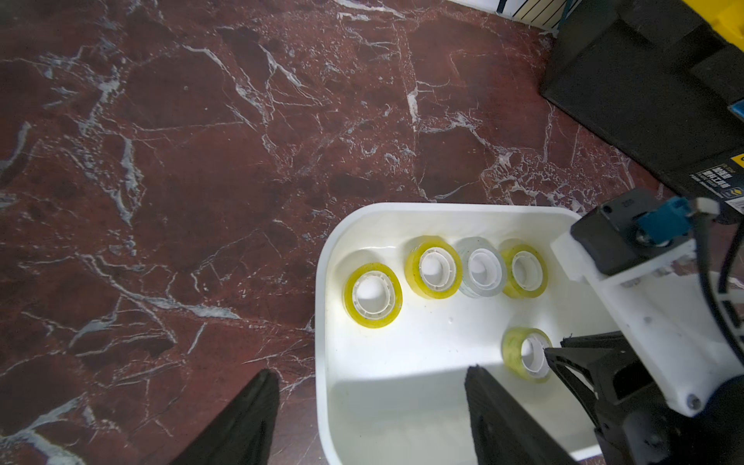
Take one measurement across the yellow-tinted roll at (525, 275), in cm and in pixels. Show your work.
Physical size ~ 4.8 cm
Edge pixels: (524, 244), (526, 297)
Size in pixels = sqrt((526 - 524)**2 + (297 - 244)**2) = 53 px
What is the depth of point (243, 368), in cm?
19.4
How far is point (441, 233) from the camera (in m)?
0.242
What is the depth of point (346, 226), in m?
0.170
